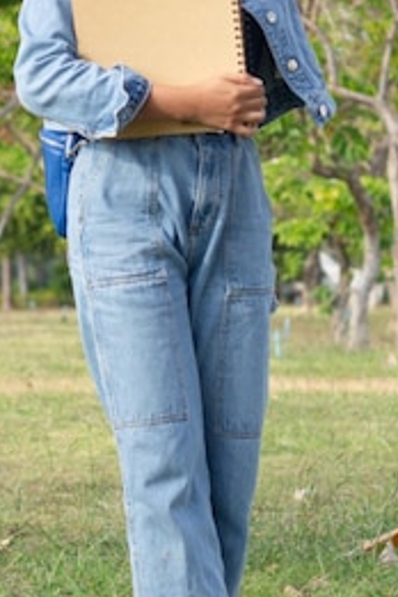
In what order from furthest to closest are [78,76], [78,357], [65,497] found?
1. [78,357]
2. [65,497]
3. [78,76]

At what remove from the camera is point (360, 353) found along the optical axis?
2182 cm

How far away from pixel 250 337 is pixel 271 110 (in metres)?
0.48

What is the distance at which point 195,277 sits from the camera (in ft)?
13.3

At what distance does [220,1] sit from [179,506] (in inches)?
38.6

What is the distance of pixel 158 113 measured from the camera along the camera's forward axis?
394 cm

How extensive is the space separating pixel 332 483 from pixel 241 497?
4.71 m

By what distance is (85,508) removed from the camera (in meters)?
8.01

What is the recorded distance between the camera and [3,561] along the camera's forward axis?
6.62m

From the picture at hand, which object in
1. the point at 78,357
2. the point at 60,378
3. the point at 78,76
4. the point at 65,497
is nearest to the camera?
the point at 78,76

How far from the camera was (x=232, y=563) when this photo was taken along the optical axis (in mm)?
4228

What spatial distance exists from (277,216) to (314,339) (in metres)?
2.98

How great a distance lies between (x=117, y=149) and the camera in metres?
4.02

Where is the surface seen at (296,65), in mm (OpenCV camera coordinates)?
(195, -468, 4111)

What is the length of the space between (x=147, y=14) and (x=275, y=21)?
0.27 m

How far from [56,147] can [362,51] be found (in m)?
22.1

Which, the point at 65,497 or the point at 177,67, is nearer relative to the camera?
the point at 177,67

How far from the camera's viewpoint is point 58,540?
7054 millimetres

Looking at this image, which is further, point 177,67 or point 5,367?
point 5,367

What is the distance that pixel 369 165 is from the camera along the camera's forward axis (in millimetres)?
26359

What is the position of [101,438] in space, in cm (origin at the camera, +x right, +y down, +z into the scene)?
(-53, 76, 1120)

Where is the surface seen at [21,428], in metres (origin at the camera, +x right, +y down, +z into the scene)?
(-1.02, 0.75, 11.79)

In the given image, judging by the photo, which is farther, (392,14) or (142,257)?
(392,14)
